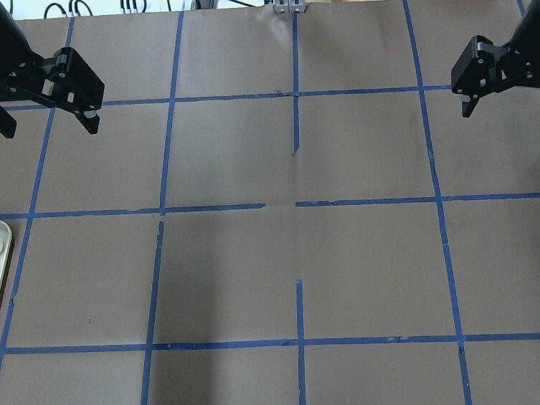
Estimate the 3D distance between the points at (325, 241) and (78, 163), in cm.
48.8
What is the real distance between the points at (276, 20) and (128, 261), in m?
0.59
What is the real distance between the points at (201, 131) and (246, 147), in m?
0.09
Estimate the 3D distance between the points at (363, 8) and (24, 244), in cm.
81.3
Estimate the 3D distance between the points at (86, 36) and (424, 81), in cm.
72.0
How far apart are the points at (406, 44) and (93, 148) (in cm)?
65.2
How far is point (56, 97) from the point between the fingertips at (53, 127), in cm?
7.8
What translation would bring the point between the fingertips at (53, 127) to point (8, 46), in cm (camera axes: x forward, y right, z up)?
-12.9, 2.4, 4.2
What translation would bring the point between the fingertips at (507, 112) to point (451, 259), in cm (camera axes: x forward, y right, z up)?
26.3, 2.3, -19.1
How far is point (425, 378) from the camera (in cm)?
75.2
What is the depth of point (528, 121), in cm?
92.6
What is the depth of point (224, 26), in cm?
106.9
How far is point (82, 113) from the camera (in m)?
0.49
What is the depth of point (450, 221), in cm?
85.7
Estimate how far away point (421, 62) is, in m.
0.99
